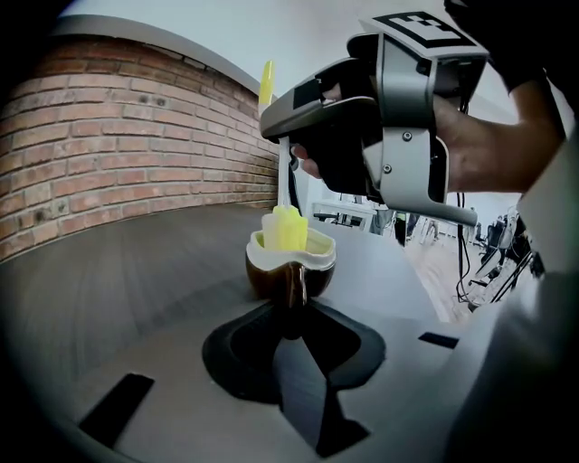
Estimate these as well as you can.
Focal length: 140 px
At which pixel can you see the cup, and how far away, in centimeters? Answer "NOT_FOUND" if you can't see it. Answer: (270, 278), 10 cm
